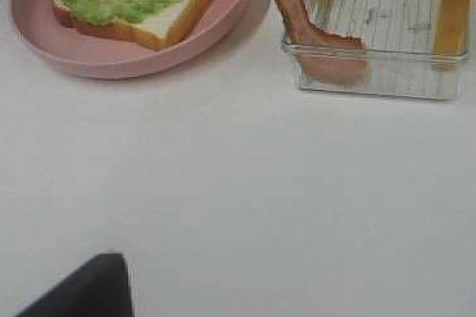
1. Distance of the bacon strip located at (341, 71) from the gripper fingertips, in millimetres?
353 millimetres
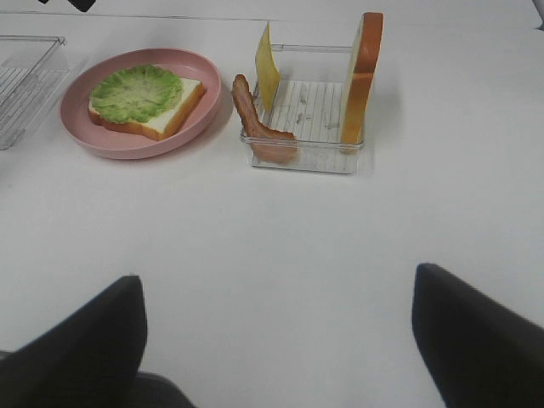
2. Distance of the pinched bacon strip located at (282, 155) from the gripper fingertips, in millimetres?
352 millimetres
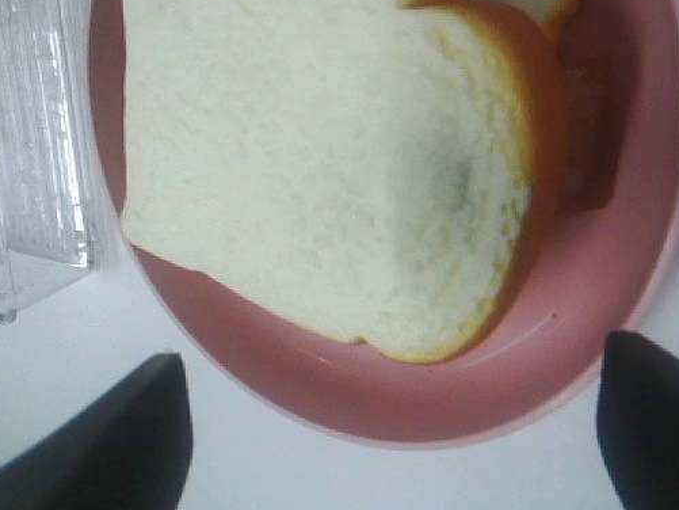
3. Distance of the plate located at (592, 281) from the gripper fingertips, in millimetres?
97 millimetres
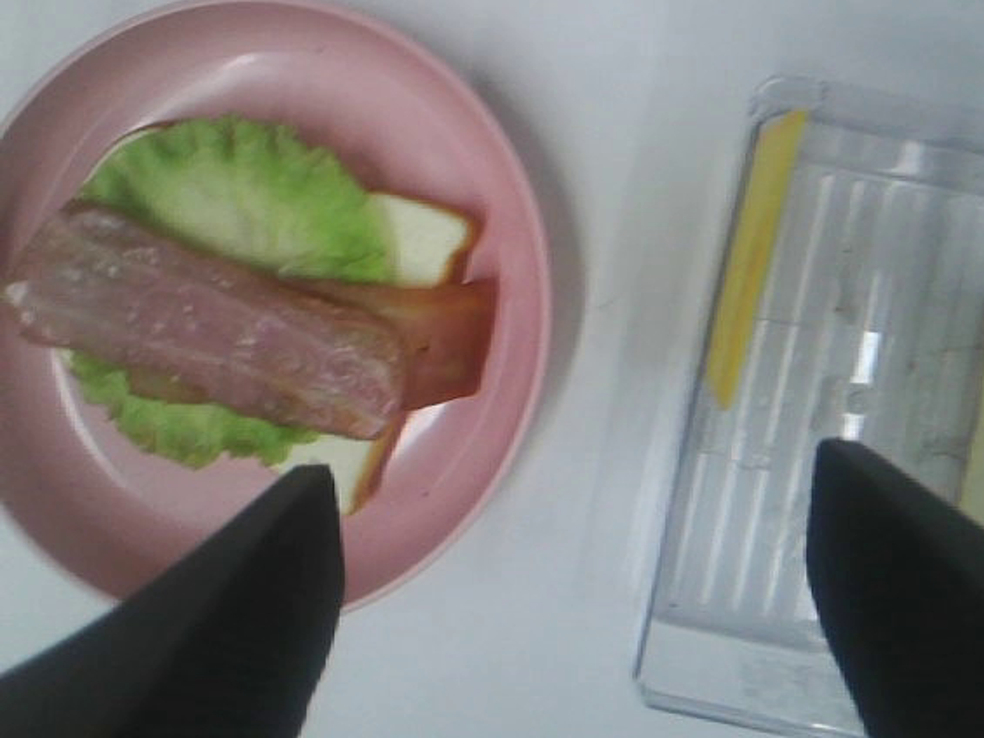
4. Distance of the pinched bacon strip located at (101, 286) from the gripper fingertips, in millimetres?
227 millimetres
